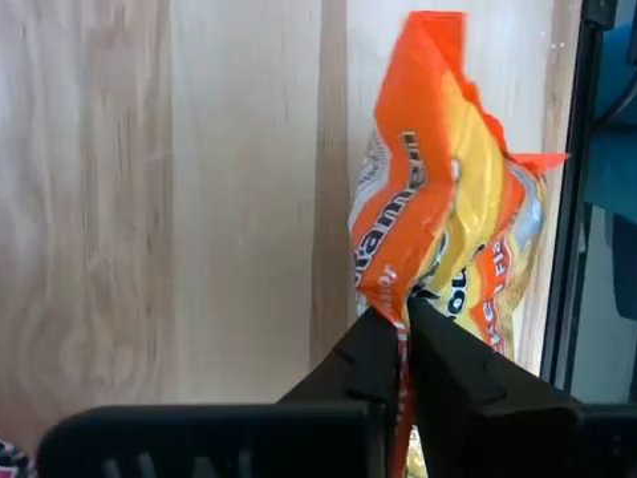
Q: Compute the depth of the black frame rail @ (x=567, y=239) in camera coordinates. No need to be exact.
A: 21 centimetres
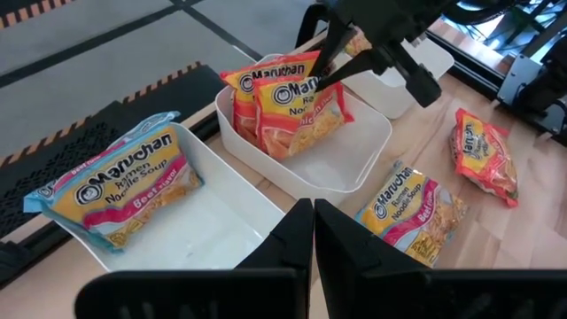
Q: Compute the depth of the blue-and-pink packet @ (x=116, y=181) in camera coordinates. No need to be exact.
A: 25 centimetres
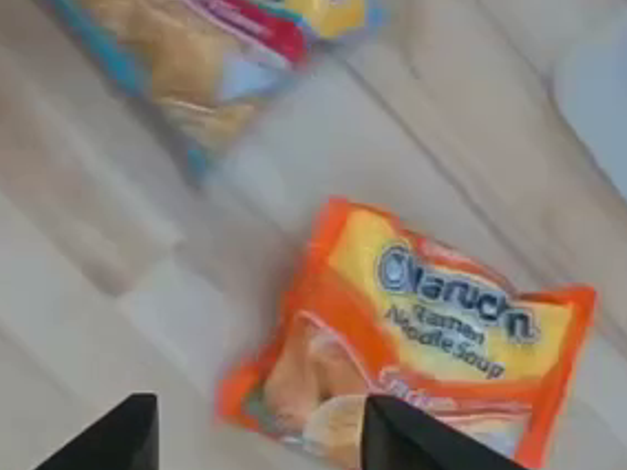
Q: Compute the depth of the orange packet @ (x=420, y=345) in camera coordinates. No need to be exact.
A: 31 centimetres
